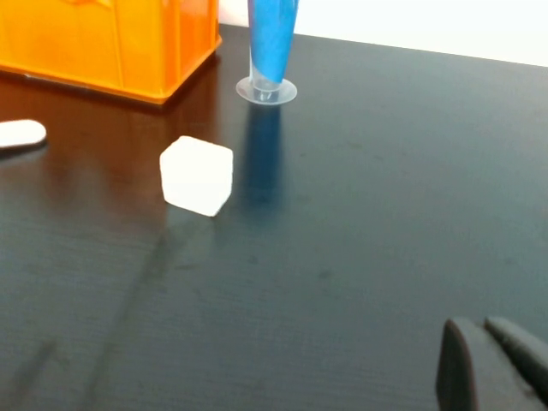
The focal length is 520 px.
(1) For a 4.5 inches opening, is the white block at x=197, y=167 narrow enough? Return JSON.
Solution: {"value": true}
(2) How far does the white block at x=197, y=167 lie from the point of view of this shot (inches)? Return JSON.
Solution: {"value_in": 12.5}
